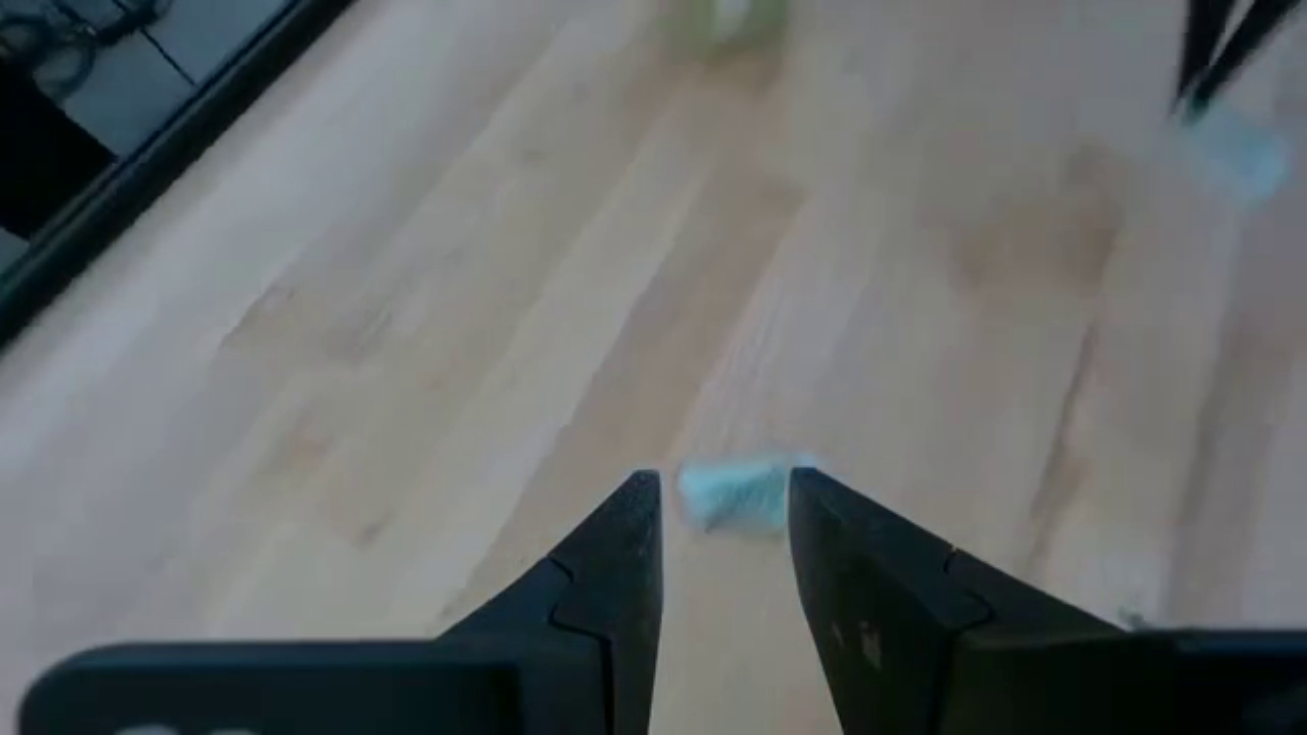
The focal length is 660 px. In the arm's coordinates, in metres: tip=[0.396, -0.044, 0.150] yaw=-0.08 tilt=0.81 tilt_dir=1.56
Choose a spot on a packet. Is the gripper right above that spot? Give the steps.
Packet: pixel (730, 493)
Spot straight below the gripper: (721, 610)
Error right in the picture ≈ 0.006 m
Error up in the picture ≈ 0.044 m
Picture right, in the arm's axes = (cos(yaw), sin(yaw)) = (cos(-0.08), sin(-0.08)) = (0.997, -0.080)
Picture up, in the arm's axes = (-sin(yaw), cos(yaw)) = (0.080, 0.997)
Move = error right × picture right + error up × picture up = 0.006 × (0.997, -0.080) + 0.044 × (0.080, 0.997) = (0.010, 0.043) m
Target = tip + move = (0.396, -0.044) + (0.010, 0.043) = (0.406, -0.001) m
Distance to move = √(0.010² + 0.043²) = 0.044 m
Lined up (within 0.02 m)? 0.044 ≥ 0.02, so no
